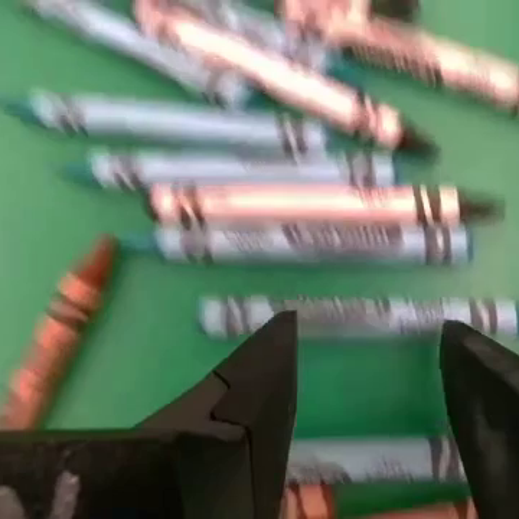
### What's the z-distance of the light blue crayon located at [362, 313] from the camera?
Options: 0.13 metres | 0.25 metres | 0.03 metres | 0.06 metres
0.13 metres

